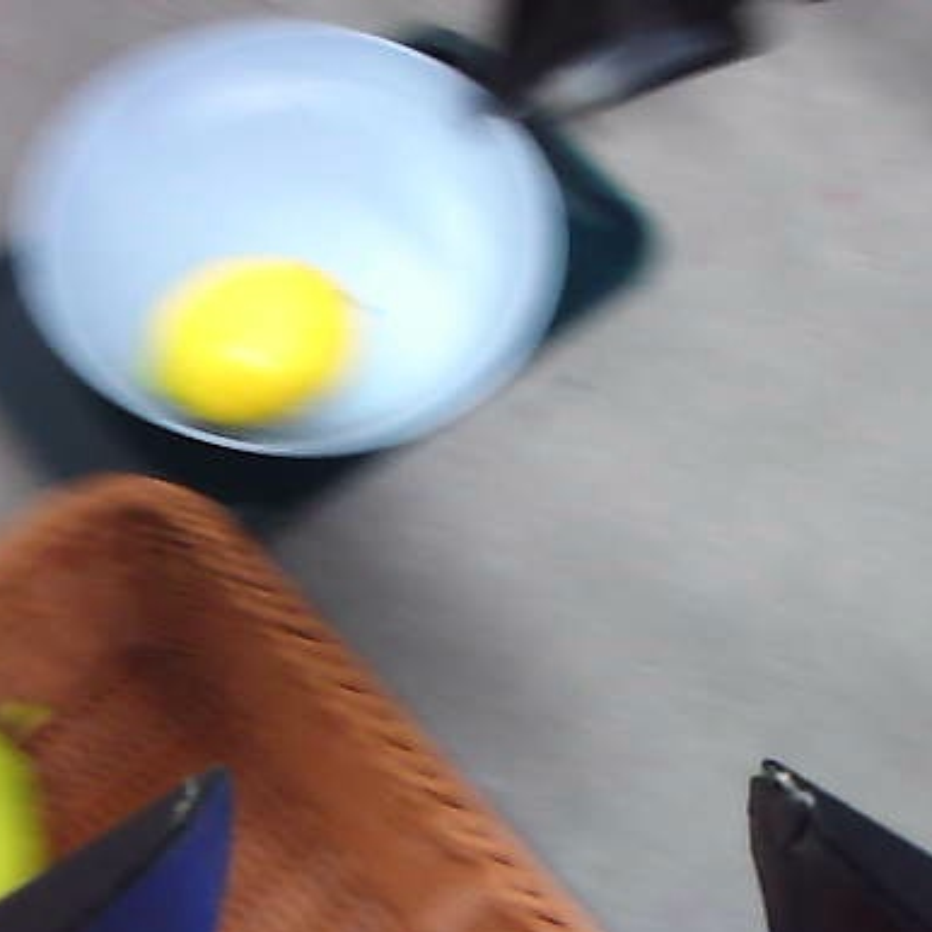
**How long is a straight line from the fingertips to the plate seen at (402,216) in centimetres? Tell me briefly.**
Looks like 39.6 centimeters.

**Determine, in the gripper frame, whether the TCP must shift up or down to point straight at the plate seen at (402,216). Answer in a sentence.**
It's up in the gripper's frame.

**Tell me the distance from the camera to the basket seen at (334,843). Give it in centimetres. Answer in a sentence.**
I'd estimate 36.4 centimeters.

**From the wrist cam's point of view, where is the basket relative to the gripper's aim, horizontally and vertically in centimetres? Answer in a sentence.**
It needs 5.3 centimeters left and 13.7 centimeters down.

